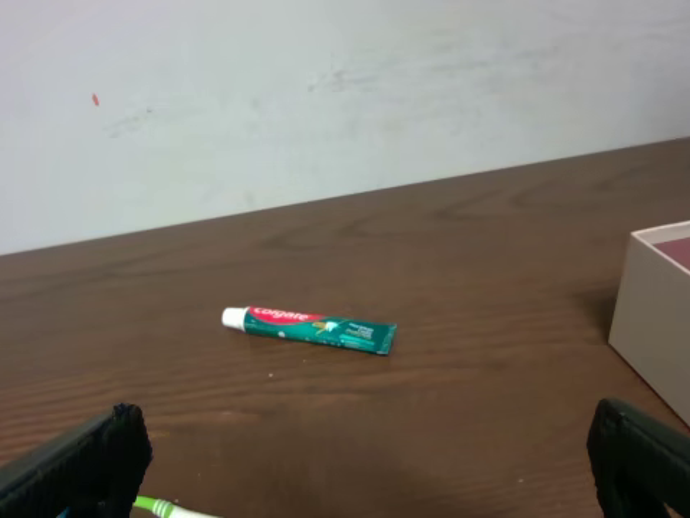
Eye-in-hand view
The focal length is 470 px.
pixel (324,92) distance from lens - 22.0 inches
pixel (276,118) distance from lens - 22.4 inches
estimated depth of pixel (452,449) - 11.1 inches
